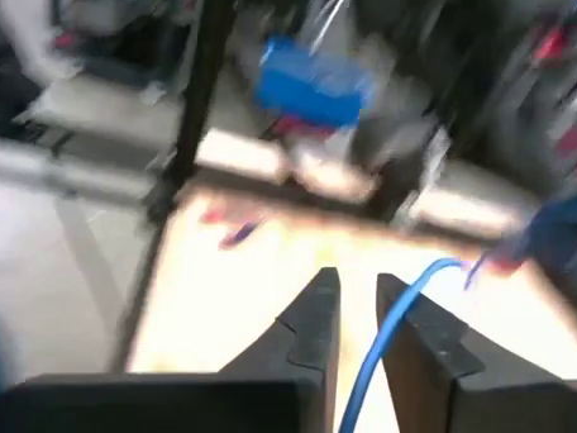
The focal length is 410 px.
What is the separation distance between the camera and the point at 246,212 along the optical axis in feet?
2.14

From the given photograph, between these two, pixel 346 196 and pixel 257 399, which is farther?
pixel 346 196

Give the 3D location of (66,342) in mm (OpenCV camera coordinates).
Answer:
(-626, 357, 1203)

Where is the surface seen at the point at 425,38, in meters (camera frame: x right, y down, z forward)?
(0.086, -0.111, 0.249)

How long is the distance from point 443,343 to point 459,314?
0.61 meters

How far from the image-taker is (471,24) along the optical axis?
0.754 ft

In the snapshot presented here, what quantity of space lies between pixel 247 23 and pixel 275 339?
3.32 metres

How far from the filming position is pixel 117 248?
4.985 feet

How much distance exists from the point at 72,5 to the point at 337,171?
2.12 m

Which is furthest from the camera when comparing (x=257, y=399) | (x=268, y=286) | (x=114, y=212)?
(x=114, y=212)

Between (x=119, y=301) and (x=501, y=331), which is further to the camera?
(x=119, y=301)

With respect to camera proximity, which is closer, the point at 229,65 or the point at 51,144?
the point at 229,65

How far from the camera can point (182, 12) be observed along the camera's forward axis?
2274 mm

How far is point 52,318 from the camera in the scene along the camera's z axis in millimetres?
1250

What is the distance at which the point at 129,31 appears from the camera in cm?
241.8

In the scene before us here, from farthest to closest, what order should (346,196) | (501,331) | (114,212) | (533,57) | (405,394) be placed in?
(114,212), (346,196), (501,331), (533,57), (405,394)

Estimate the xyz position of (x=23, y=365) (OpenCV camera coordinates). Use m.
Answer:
(-0.693, 0.391, 1.123)

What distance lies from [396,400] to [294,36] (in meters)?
3.02

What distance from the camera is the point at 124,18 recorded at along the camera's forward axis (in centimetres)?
228.9

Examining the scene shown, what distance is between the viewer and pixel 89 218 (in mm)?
1595

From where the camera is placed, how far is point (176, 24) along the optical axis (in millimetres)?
2299

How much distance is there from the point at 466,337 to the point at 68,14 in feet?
8.95

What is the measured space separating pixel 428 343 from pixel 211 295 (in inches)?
18.42
